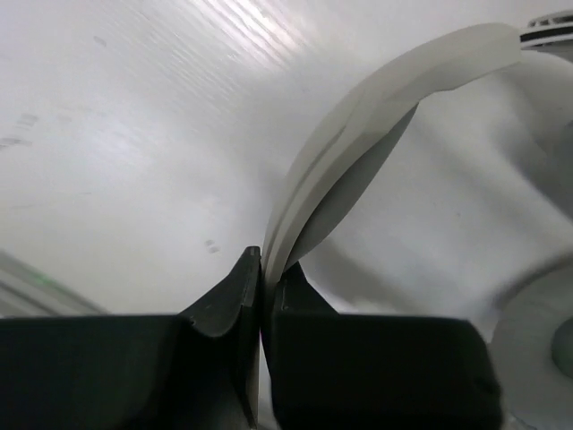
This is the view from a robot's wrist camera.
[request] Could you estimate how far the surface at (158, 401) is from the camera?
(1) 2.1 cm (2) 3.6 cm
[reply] 2
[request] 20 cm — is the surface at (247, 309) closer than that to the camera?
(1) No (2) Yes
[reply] 2
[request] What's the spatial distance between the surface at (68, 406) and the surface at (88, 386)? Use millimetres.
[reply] 2 mm
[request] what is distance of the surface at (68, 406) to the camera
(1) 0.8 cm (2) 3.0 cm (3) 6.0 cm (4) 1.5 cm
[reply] 2
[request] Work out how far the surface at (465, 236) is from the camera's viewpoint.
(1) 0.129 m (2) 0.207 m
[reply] 2
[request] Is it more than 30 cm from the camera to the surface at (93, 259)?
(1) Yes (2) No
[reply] 2
